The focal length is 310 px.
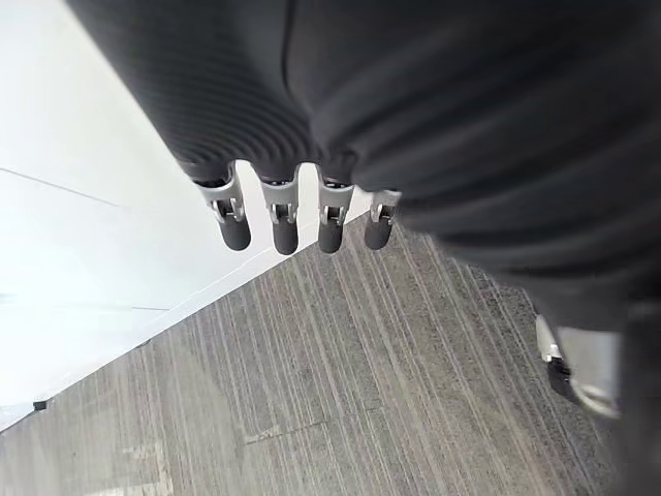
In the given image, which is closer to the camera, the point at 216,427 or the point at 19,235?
the point at 19,235

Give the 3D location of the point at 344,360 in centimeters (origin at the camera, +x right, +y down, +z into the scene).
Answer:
(0.7, 19.3, 58.9)

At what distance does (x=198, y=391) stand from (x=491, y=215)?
0.84 meters

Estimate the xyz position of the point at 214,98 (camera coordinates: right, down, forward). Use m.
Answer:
(-0.027, -0.034, 0.067)

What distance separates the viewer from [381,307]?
0.57 m

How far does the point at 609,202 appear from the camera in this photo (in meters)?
0.06

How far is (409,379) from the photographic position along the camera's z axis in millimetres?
532

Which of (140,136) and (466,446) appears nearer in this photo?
(140,136)

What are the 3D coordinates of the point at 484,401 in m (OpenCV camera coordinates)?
(0.221, 0.220, 0.481)

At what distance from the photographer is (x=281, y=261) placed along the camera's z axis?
69.0cm

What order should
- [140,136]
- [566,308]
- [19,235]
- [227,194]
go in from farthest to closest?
[19,235] → [140,136] → [227,194] → [566,308]

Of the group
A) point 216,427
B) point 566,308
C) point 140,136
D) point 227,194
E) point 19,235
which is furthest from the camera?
point 216,427

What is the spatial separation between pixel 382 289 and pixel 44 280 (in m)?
0.63

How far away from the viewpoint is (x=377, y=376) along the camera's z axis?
55.7 cm

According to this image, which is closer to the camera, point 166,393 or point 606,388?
point 606,388

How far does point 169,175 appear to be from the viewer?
0.46 metres

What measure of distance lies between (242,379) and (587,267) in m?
0.73

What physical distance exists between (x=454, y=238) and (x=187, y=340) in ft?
2.81

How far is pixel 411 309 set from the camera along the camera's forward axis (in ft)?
1.79

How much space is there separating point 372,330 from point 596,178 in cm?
53.6

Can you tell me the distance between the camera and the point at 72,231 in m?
0.50

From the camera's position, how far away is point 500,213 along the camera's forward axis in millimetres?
67

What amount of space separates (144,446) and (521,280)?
1050 mm
